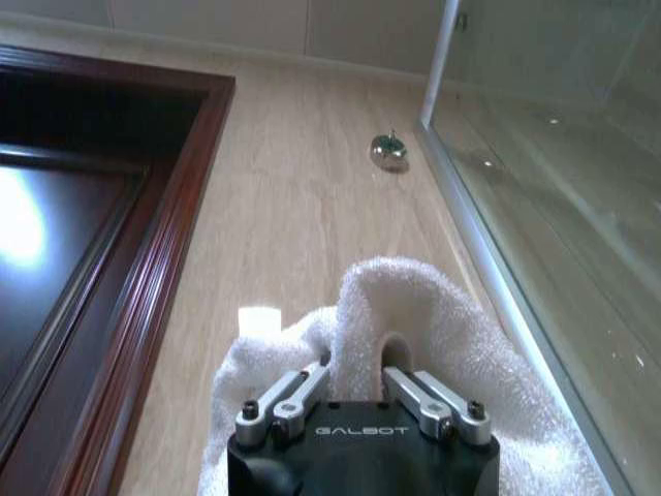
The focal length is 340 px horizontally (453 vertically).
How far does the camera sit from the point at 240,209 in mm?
608

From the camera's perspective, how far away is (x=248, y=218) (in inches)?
23.50

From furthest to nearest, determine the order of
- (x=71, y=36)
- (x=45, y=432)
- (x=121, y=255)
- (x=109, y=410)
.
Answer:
(x=71, y=36) > (x=121, y=255) > (x=45, y=432) > (x=109, y=410)

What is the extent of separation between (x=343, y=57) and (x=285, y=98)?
31.2cm

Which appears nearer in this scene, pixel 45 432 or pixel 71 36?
pixel 45 432

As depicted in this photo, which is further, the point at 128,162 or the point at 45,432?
the point at 128,162

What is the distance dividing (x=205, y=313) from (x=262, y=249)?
128 mm

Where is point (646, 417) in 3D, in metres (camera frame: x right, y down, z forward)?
(0.323, 0.130, 0.345)

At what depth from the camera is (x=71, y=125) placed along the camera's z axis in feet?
2.76

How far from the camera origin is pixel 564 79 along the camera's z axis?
1.613 ft

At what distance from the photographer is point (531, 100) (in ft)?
1.85

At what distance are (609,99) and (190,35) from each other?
1.10 meters

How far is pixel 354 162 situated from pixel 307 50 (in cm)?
51.3

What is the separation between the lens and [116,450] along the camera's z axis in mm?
326

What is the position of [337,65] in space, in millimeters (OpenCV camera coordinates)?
(15, -473, 1150)

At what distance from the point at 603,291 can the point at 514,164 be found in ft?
0.82

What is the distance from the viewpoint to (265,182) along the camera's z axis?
673 mm

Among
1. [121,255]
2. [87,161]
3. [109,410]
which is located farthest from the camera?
[87,161]

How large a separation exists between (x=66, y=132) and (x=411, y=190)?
2.800ft

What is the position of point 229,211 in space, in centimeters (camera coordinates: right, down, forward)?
(-18.4, -5.3, 60.2)

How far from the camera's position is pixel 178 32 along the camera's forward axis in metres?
1.06

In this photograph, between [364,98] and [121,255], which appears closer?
[121,255]

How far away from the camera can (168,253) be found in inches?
19.47
